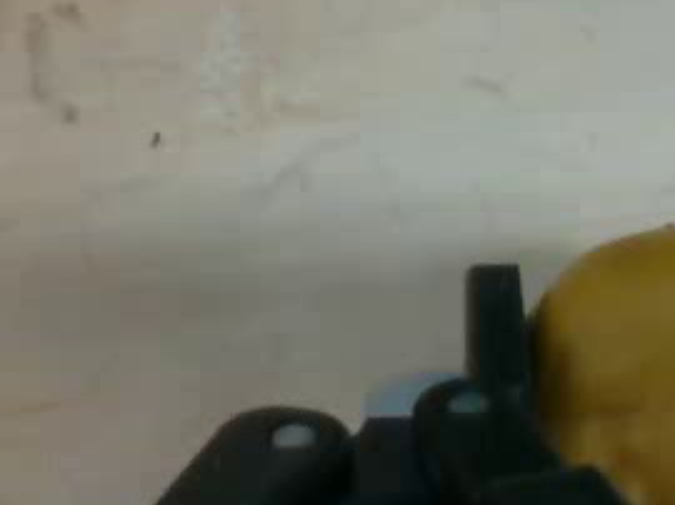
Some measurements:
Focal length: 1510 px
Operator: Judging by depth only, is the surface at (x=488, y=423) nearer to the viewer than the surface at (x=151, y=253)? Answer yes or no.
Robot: yes
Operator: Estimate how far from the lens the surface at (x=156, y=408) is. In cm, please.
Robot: 26.3 cm
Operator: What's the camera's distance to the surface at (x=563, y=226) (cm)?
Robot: 25.1 cm
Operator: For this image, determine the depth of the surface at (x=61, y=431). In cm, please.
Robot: 26.7 cm
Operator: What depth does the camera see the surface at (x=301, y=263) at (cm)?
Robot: 26.0 cm
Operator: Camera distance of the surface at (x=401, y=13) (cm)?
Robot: 26.0 cm
